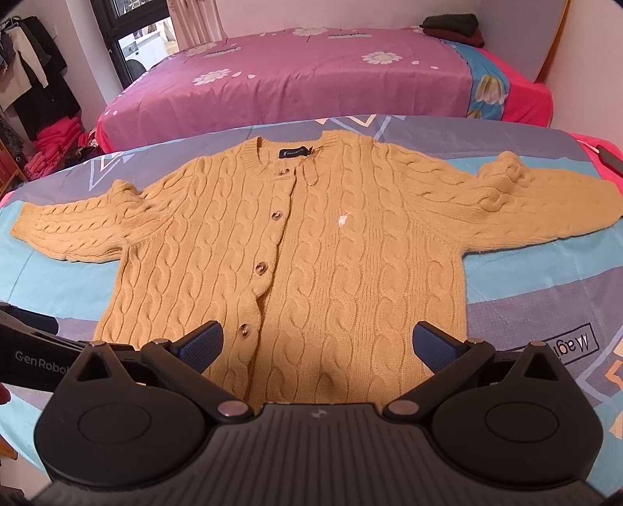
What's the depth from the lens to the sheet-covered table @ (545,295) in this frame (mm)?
276mm.
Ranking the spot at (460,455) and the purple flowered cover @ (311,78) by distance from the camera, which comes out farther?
The purple flowered cover @ (311,78).
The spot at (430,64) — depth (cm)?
77.0cm.
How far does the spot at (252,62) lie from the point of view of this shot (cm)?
91.9cm.
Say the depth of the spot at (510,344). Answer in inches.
10.0in.
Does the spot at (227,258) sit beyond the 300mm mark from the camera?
Yes.
